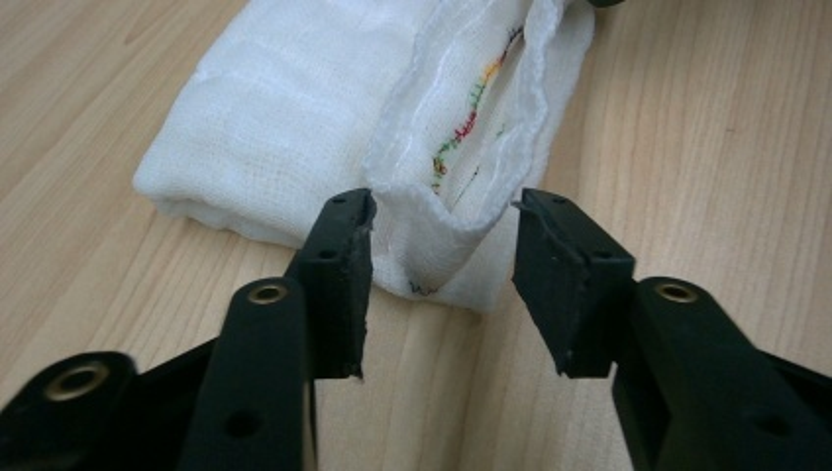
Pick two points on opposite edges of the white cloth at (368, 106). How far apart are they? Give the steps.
Real size ≈ 12.4 cm
Edges: (210, 51), (543, 167)
Size in pixels = √((543 − 210)² + (167 − 51)²) = 353 px
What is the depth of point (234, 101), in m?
0.14
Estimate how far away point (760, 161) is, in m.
0.14
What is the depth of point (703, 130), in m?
0.15
